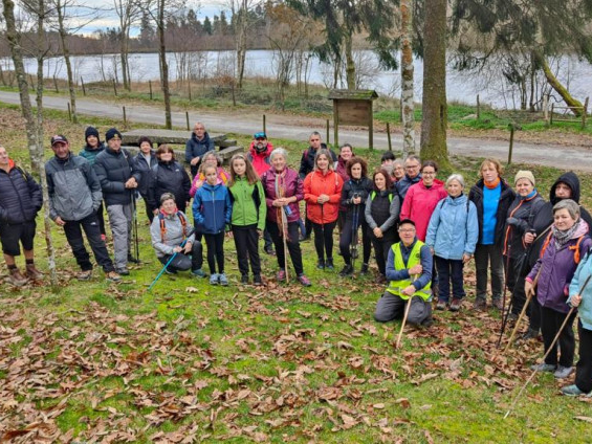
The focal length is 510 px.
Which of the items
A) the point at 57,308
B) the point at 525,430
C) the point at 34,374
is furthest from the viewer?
the point at 57,308

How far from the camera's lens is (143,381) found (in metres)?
5.46

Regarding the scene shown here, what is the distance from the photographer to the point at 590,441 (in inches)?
180

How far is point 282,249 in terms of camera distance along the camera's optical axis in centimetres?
812

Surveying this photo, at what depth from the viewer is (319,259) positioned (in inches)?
350

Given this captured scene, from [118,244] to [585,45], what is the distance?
16506mm

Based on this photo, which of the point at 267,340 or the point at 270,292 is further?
the point at 270,292

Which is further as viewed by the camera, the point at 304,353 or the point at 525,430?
the point at 304,353

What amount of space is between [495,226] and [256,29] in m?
48.2

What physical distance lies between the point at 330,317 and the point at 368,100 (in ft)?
40.7

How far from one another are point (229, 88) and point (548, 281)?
33292mm

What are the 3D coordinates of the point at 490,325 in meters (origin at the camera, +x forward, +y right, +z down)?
(6.93, 2.69, 1.42)

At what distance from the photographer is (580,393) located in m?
5.23

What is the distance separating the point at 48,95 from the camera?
35.7 metres

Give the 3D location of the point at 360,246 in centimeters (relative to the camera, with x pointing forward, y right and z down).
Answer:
(1064, 136, 51)

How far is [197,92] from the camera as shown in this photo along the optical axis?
37.8 meters

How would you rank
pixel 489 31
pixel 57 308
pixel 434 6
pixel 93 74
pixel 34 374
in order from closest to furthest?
pixel 34 374
pixel 57 308
pixel 434 6
pixel 489 31
pixel 93 74

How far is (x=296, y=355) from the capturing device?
5968mm

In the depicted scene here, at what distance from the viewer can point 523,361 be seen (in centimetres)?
599

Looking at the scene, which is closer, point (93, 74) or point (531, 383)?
point (531, 383)

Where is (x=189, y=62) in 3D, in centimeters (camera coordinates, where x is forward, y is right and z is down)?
(4570, -938, -1408)

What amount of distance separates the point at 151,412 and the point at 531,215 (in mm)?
4854

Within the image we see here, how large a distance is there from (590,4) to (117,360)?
55.8ft
